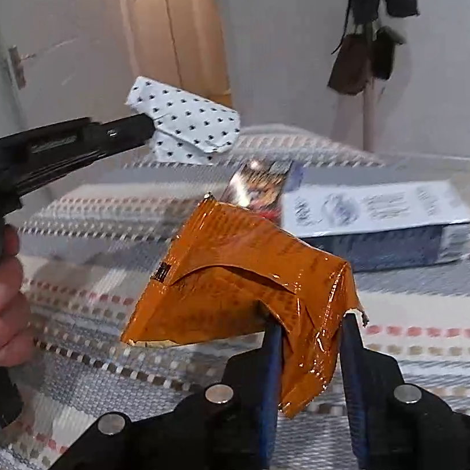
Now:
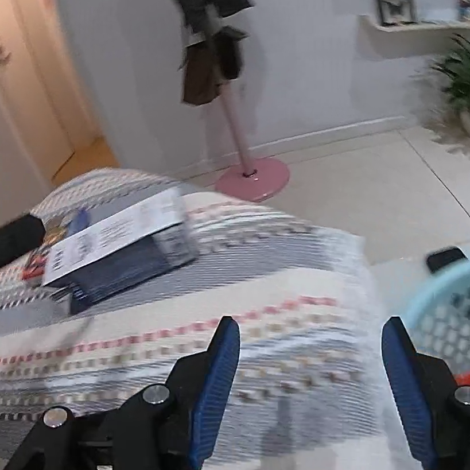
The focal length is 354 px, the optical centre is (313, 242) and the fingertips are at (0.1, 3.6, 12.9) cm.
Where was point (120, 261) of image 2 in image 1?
[388, 241]
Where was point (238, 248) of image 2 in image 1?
out of view
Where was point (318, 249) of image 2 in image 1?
out of view
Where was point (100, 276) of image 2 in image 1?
[356, 248]
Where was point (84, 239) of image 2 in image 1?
[337, 201]
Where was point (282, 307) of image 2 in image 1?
out of view
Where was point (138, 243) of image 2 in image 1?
[420, 229]
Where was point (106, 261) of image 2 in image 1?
[377, 236]
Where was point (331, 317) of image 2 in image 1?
out of view
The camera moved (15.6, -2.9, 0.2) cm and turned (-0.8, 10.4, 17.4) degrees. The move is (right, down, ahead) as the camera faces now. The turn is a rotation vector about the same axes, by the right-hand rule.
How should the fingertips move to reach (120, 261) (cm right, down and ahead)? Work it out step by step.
Same point in image 1: (388, 241)
Lens distortion: too large to triangulate
Depth ~ 23.3 cm
Right of the camera ~ -14.3 cm
Down from the camera ~ 1.4 cm
Offset = (right, down, depth) - fingertips = (-14.3, 1.4, 23.3) - (0.1, 3.6, 12.9) = (-14.4, -2.2, 10.4) cm
Between the fingers? no
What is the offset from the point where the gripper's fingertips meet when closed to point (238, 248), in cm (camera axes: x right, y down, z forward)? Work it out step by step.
Same point in image 1: out of view, so can't triangulate
Depth ~ 27.2 cm
Right of the camera ~ -5.9 cm
Down from the camera ~ 0.4 cm
Offset = (right, down, depth) - fingertips = (-5.9, 0.4, 27.2) - (0.1, 3.6, 12.9) = (-6.0, -3.2, 14.3) cm
Between the fingers? no
